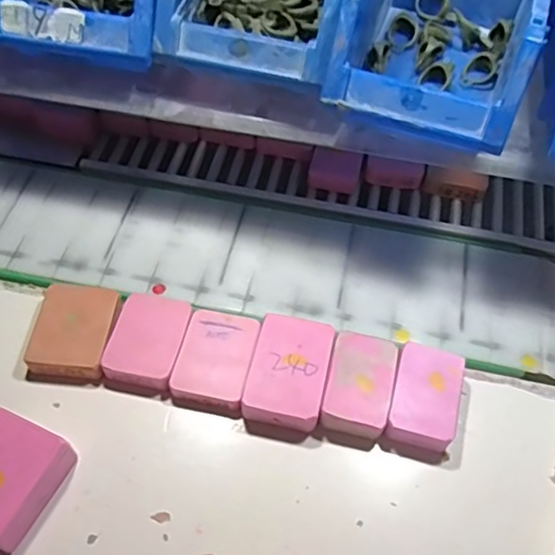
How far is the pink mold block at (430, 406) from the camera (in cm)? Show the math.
Endpoints: (437, 349), (416, 451)
Real size ≈ 7.4 cm
Size in the image = √((437 − 416)² + (451 − 349)²) = 104 px
Focal length ≈ 590 px
Distance = focal length × real size / size in the image = 590 × 7.4 / 104 = 42.0 cm
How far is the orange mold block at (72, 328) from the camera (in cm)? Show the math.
Endpoints: (82, 285), (58, 382)
Real size ≈ 7.4 cm
Size in the image = √((82 − 58)² + (382 − 285)²) = 100 px
Distance = focal length × real size / size in the image = 590 × 7.4 / 100 = 43.7 cm
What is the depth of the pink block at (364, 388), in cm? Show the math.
Endpoints: (369, 335), (349, 439)
Real size ≈ 7.5 cm
Size in the image = √((369 − 349)² + (439 − 335)²) = 106 px
Distance = focal length × real size / size in the image = 590 × 7.5 / 106 = 41.7 cm
